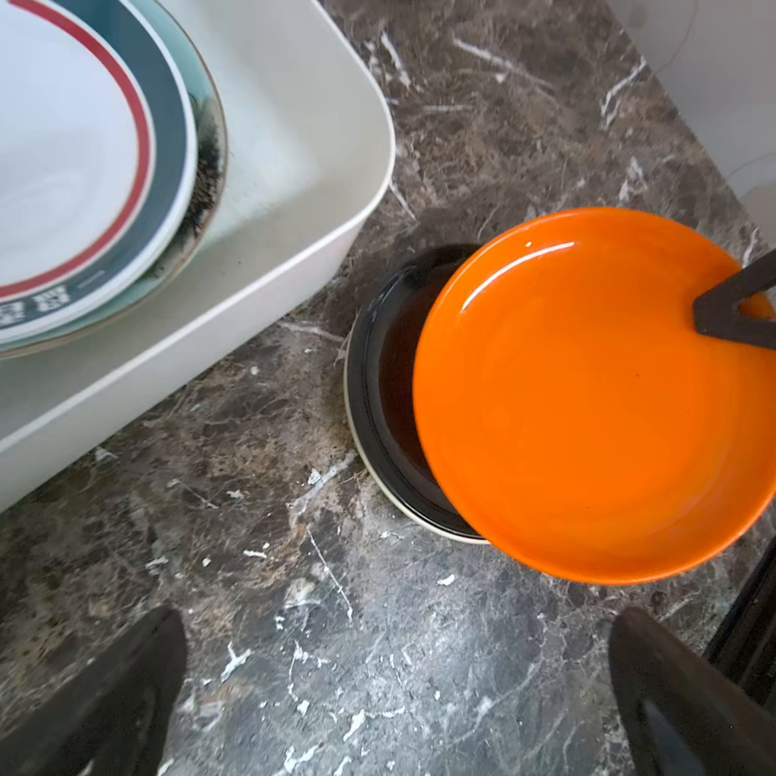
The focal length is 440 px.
Width-wise, the orange plate comes in at 13 cm.
Looking through the camera, the orange plate is about 19 cm away.
